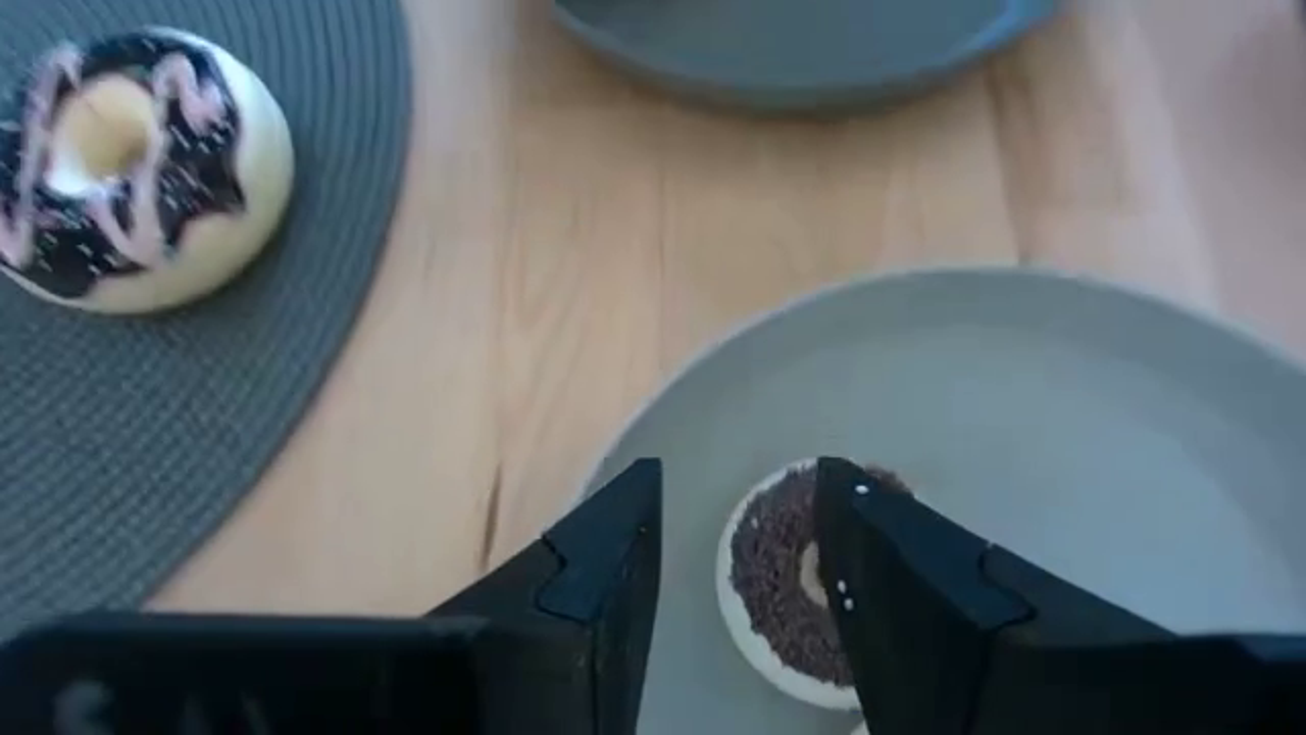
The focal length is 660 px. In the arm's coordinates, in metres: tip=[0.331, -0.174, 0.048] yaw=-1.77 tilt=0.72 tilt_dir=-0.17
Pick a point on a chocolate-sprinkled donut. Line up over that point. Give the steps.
Chocolate-sprinkled donut: pixel (792, 609)
Where the gripper would land: (710, 530)
Error right in the picture: about 0.016 m
Error up in the picture: about -0.018 m
Picture right, in the arm's axes = (cos(yaw), sin(yaw)) = (cos(-1.77), sin(-1.77)) = (-0.198, -0.980)
Picture up, in the arm's axes = (-sin(yaw), cos(yaw)) = (0.980, -0.198)
Move = error right * picture right + error up * picture up = 0.016 * (-0.198, -0.980) + (-0.018) * (0.980, -0.198) = (-0.021, -0.012) m
Goal = tip + move = (0.331, -0.174) + (-0.021, -0.012) = (0.310, -0.186) m
Distance to move = sqrt((-0.021)^2 + (-0.012)^2) = 0.024 m
Lined up already (within 0.02 m)? 0.024 >= 0.02, so no
